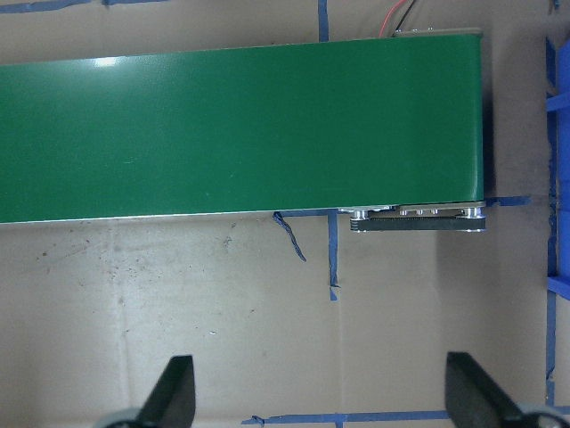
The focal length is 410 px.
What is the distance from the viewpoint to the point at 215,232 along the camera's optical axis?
18.44 inches

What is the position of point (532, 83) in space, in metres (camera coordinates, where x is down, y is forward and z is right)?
(-0.139, 0.439, 0.261)

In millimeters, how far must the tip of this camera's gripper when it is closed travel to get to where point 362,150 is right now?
260

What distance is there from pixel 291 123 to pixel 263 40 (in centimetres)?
12.5

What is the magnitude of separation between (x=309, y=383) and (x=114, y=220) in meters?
0.292

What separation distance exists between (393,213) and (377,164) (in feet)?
0.166

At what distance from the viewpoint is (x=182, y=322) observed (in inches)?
18.87

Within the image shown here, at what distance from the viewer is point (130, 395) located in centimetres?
49.0

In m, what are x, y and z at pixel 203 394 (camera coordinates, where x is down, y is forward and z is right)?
(0.212, 0.486, -0.098)

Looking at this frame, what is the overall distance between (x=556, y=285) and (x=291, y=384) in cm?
30.8

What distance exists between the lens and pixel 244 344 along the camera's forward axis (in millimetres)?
478

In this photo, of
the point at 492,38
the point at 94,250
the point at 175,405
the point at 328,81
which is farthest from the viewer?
the point at 94,250

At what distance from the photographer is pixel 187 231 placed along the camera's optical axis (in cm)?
47.0

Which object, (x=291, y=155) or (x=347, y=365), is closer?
(x=291, y=155)

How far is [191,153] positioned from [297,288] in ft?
0.626

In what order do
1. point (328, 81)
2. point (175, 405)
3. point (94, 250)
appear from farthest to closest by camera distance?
point (94, 250) → point (328, 81) → point (175, 405)

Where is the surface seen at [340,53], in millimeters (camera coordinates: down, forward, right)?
(-146, 376, 49)

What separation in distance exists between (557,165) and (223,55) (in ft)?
1.201

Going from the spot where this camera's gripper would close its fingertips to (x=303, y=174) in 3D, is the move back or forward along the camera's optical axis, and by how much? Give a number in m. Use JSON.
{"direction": "forward", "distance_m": 0.228}

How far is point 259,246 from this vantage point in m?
0.468

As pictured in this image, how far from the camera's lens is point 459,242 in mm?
457

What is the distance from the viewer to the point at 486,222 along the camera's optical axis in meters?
0.454

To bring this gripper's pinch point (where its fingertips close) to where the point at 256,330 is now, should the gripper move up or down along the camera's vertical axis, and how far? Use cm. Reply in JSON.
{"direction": "down", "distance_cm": 7.6}

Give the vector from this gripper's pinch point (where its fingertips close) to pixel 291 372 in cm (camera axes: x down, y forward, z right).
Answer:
(12.5, 31.9, -0.6)

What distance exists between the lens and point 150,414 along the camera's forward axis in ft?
0.362

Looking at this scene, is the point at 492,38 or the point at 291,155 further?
the point at 492,38

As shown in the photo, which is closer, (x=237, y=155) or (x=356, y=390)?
(x=237, y=155)
